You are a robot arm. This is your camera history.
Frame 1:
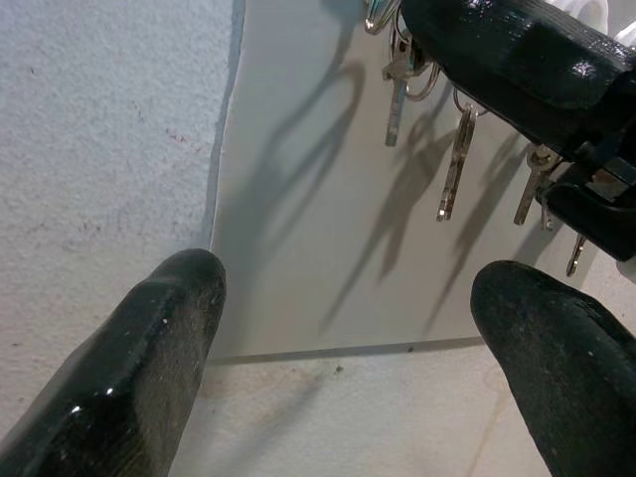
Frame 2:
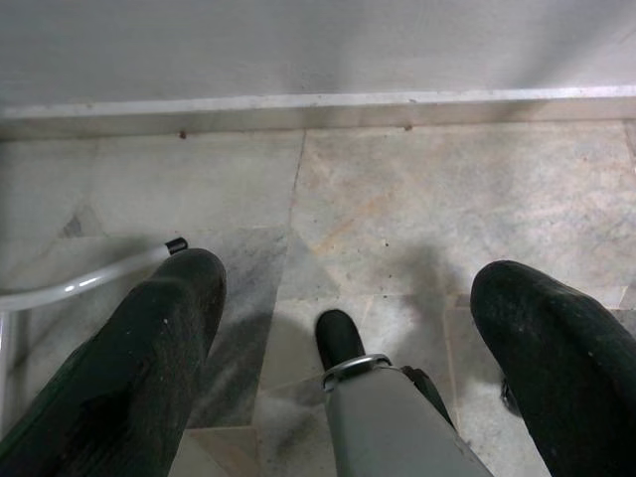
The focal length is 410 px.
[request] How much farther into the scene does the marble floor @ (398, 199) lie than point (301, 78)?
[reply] Roughly 0.122 m.
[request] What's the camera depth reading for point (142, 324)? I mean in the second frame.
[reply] Estimated at 0.066 m.
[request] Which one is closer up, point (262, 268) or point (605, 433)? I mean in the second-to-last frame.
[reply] Point (605, 433), I think.
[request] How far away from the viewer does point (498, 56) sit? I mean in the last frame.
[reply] Point (498, 56) sits about 0.530 m away.
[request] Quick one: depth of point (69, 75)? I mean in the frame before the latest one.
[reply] Roughly 0.143 m.
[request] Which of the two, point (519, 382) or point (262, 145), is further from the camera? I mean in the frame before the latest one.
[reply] It would be point (262, 145).
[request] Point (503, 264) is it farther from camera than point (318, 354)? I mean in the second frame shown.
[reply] no
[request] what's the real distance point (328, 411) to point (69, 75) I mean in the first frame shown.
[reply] Close to 0.234 m.
